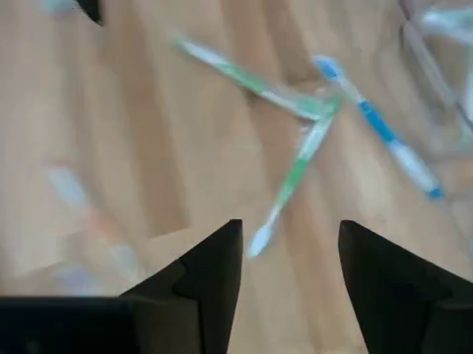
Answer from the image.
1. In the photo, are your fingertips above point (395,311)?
yes
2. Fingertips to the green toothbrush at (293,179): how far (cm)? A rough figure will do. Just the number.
22
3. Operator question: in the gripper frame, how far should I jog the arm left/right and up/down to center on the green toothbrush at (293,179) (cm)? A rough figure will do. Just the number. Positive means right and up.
[2, -6]
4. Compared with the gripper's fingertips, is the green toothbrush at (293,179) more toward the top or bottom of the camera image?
top
